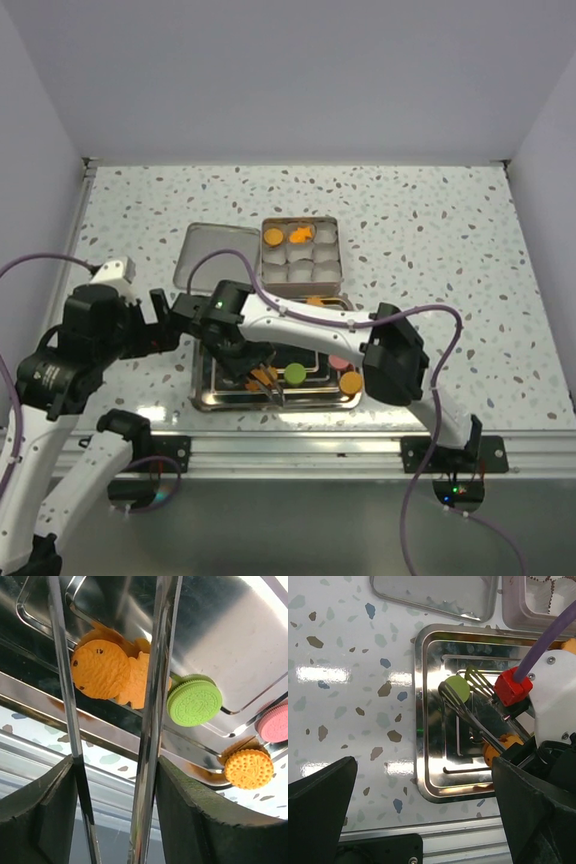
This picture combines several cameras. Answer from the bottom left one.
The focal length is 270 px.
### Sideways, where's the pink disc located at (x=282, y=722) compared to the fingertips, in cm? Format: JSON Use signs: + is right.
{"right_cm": 15.3}

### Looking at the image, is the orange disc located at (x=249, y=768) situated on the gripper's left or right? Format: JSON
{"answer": "right"}

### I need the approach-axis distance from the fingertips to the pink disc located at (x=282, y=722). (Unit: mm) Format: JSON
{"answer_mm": 83}

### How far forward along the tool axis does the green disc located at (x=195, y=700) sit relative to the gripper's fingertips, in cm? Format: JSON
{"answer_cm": 7.5}

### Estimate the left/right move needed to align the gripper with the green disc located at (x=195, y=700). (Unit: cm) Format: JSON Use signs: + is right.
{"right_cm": 6.2}

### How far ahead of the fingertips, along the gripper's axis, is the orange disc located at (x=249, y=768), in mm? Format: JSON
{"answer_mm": 66}

